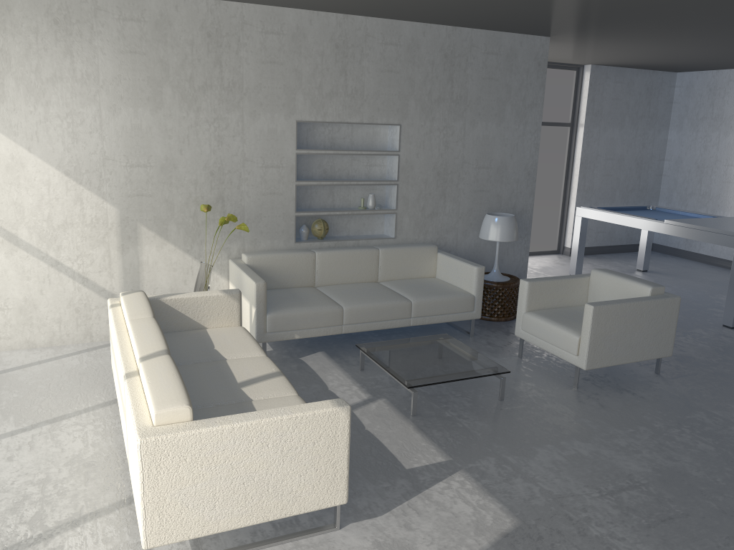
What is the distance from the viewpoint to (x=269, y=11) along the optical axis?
15.6 feet

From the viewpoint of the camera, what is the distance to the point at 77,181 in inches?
176

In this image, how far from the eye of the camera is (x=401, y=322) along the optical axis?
4877mm

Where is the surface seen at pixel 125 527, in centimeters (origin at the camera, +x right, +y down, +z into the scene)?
(-101, 105, 265)

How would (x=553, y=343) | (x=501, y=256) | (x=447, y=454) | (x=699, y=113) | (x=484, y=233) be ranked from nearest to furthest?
(x=447, y=454)
(x=553, y=343)
(x=484, y=233)
(x=501, y=256)
(x=699, y=113)

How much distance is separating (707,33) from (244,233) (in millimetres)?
4158

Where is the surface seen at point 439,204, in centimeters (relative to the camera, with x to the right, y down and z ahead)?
(65, -64, 574)

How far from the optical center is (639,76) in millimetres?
8472

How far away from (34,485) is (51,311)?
197cm

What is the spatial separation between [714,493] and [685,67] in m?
6.64

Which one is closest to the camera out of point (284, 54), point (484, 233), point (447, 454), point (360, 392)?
point (447, 454)

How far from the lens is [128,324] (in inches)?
126

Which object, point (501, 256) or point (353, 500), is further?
point (501, 256)

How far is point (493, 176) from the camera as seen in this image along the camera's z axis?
5.92m

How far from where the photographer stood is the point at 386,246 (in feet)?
17.7

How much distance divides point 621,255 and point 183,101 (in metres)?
6.55

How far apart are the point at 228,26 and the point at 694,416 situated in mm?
4118

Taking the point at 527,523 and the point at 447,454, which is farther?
the point at 447,454

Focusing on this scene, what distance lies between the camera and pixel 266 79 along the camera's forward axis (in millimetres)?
4854

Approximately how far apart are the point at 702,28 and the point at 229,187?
3938 mm

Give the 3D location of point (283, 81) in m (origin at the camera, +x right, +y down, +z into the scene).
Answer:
(-0.65, -1.50, 4.91)

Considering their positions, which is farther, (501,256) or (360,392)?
(501,256)

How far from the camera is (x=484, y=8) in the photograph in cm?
453
